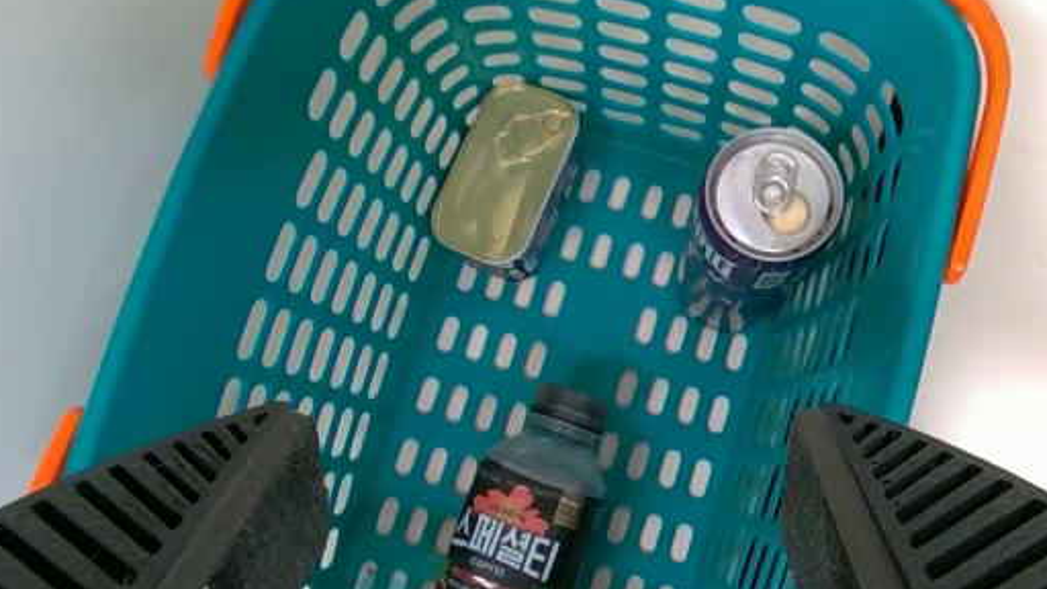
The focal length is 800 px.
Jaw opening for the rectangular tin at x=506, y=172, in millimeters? My estimate is 58 millimeters.
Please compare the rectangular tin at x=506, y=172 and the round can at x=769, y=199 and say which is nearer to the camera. The closer one is the round can.
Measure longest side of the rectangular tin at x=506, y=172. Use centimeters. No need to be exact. around 10 centimeters
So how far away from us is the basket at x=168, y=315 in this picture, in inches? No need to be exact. Approximately 11 inches.
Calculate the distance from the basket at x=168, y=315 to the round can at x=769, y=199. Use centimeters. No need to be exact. It comes to 23 centimeters.
